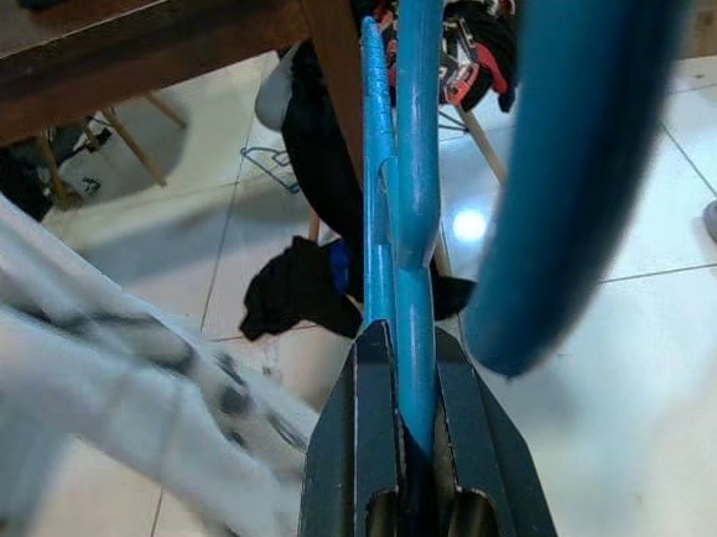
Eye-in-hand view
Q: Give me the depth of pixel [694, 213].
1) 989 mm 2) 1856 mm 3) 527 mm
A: 1
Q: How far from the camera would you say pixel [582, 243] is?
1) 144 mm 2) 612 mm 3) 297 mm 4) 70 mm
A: 4
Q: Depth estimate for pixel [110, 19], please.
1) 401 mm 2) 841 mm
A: 1
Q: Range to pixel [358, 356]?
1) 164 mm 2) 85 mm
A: 2
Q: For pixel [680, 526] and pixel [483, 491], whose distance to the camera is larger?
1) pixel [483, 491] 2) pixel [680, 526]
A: 2
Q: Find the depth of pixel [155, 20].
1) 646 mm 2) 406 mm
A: 2
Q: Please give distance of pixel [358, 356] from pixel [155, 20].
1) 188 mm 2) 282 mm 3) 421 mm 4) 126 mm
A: 3
